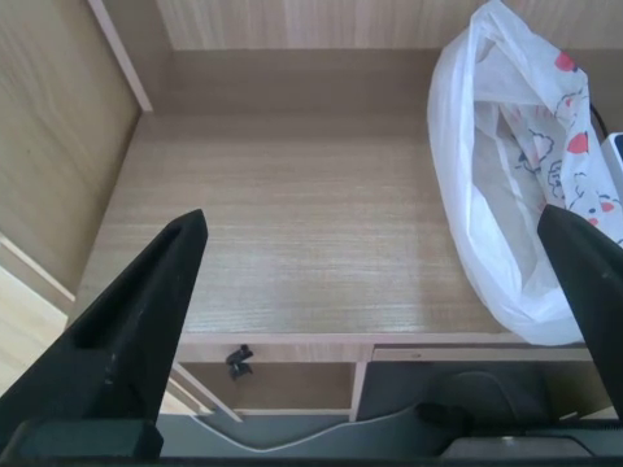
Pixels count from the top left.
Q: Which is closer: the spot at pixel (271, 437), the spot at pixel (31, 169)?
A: spot at pixel (31, 169)
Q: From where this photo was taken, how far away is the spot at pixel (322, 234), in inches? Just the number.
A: 19.1
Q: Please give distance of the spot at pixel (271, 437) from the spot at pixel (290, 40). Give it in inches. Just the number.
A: 34.2
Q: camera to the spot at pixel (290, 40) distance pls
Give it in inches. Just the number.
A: 26.2
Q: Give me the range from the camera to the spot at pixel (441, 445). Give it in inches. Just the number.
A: 39.3
